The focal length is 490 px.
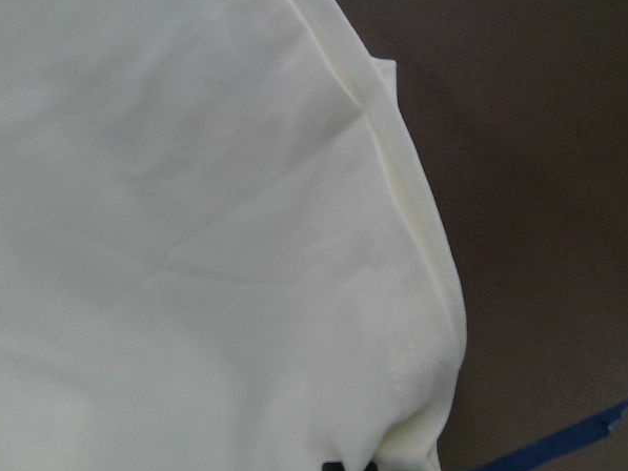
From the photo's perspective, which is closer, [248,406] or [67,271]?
[248,406]

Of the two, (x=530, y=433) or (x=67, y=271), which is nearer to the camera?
(x=530, y=433)

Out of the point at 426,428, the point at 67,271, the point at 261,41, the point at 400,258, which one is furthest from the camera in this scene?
the point at 67,271

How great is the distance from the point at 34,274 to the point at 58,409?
0.065 m

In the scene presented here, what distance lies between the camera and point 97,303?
0.233 metres

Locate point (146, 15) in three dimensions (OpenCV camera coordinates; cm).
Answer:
(-7.7, -10.1, 22.1)

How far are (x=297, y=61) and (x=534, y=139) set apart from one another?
105 mm

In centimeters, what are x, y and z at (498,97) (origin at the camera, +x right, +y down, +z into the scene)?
(7.6, -5.8, 20.2)

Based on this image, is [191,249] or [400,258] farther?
[191,249]

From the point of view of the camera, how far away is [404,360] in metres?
0.176

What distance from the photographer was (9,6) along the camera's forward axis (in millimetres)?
228

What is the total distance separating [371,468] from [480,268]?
9.3 centimetres

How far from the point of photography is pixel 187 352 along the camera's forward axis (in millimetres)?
224

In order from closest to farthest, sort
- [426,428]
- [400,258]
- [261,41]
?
1. [426,428]
2. [400,258]
3. [261,41]

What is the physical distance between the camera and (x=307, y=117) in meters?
0.211

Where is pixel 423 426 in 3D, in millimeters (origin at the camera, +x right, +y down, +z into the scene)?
(37, 65, 168)

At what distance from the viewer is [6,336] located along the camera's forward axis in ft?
0.772

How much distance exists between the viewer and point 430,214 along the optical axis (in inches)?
7.74

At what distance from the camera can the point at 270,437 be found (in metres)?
0.199

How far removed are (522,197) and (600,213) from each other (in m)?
0.031

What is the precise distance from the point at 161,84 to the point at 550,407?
22.1 cm

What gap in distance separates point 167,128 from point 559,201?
173 mm

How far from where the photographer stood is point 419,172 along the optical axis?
0.664 feet
